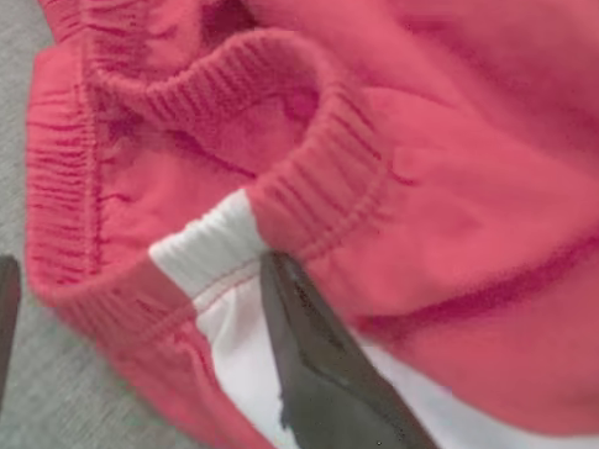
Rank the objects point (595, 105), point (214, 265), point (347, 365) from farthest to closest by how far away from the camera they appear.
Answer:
point (595, 105)
point (214, 265)
point (347, 365)

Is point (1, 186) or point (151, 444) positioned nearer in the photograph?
point (151, 444)

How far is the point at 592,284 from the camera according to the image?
0.404 ft

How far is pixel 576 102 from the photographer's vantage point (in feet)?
0.445

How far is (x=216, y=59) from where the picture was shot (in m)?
0.133

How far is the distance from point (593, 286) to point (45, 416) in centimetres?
10.7

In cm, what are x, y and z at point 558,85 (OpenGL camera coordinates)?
(5.0, 2.8, -13.6)

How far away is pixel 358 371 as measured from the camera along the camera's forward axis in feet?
0.276

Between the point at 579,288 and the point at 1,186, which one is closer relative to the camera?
the point at 579,288

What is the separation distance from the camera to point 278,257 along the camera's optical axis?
10.7cm

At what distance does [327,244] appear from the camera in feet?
0.390

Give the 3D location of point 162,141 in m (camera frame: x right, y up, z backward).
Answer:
(-0.033, 0.021, -0.146)

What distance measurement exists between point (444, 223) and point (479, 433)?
0.037 meters

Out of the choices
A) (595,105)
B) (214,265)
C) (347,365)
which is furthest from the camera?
(595,105)

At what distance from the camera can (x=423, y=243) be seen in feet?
0.392

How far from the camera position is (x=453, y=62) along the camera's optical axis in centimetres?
14.2

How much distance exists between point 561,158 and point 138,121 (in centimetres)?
9.0

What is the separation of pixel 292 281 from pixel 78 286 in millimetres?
43

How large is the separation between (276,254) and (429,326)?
0.034m

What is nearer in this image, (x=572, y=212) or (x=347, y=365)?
(x=347, y=365)

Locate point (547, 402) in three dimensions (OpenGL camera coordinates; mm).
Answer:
(40, -30, -113)

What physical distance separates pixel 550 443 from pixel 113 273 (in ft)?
0.263

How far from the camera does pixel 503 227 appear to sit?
12.1 centimetres
